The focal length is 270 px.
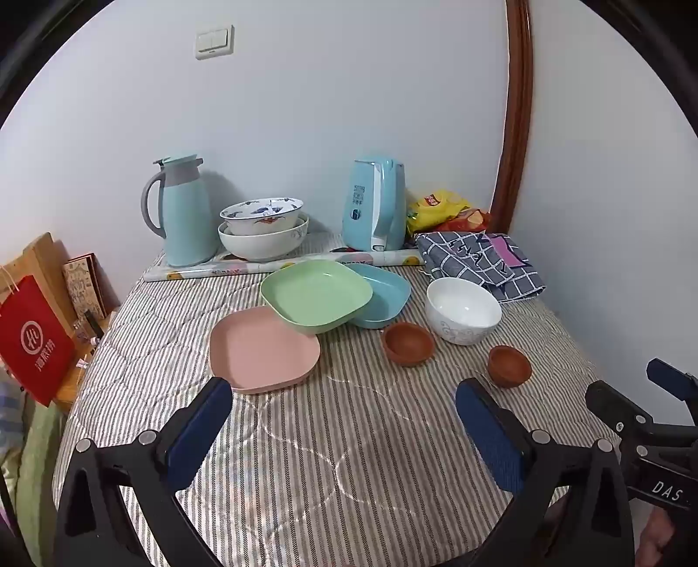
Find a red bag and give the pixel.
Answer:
(34, 340)

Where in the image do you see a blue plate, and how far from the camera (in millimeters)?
[384,297], 461 millimeters

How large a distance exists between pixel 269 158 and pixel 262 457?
0.608 m

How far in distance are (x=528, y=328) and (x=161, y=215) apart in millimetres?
771

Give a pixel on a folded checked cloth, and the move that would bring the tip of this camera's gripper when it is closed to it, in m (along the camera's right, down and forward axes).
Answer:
[480,261], offset (0.289, -0.124, 0.386)

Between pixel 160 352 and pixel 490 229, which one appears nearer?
pixel 160 352

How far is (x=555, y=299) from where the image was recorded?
0.563 metres

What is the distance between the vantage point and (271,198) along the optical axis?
1.980 feet

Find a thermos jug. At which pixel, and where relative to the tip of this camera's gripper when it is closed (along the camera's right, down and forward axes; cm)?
(179, 209), offset (-34.0, -22.7, 32.0)

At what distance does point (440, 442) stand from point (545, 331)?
1.116ft

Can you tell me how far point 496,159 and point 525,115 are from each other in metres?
0.184

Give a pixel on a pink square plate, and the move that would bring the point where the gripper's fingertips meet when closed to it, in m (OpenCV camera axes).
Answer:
(261,349), offset (-0.115, 0.029, 0.227)

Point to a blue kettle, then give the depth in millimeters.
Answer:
(374, 204), 513 millimeters

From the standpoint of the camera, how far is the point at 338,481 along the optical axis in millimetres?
227

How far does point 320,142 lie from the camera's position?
558mm

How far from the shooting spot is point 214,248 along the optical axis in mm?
569

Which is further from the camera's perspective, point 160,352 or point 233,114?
point 233,114

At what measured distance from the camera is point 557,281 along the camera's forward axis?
55.1 centimetres

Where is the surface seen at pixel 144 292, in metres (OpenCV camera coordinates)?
(-0.418, -0.022, 0.446)

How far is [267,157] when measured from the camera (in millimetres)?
555

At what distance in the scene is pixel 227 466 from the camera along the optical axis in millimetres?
226

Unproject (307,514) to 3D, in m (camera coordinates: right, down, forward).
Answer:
(-0.036, 0.202, 0.197)

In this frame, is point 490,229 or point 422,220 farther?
point 490,229
